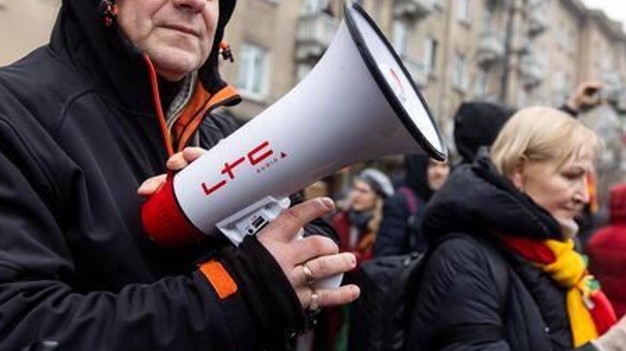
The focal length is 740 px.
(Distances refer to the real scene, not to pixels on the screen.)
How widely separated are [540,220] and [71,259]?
1.51 m

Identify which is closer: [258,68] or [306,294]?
[306,294]

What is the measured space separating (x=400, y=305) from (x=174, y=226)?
1357 mm

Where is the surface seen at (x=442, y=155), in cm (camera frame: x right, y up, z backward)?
(23, 4, -128)

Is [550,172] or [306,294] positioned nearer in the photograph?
[306,294]

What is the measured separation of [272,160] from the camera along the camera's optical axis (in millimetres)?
1230

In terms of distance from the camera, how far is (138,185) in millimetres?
1395

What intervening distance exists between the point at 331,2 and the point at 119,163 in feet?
70.6

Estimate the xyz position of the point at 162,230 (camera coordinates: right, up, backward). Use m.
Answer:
(-0.25, -0.09, -1.28)

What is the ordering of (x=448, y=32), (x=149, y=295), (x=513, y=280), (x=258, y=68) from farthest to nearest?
(x=448, y=32) → (x=258, y=68) → (x=513, y=280) → (x=149, y=295)

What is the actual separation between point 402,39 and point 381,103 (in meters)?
25.3

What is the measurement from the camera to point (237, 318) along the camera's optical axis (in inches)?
45.8

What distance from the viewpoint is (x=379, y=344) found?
2.57m

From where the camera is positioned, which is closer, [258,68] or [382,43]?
[382,43]

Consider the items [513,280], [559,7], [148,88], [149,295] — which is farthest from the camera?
[559,7]

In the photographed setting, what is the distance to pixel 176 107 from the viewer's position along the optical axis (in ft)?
5.09

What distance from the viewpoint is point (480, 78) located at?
32.4 metres

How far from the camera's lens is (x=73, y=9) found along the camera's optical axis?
1.48 metres

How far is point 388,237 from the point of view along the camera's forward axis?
511 centimetres

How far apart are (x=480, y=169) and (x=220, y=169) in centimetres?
140

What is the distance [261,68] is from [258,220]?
19174 mm

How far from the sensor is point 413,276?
246cm

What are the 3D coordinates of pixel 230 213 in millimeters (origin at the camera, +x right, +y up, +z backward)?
(-136, -64, -1253)
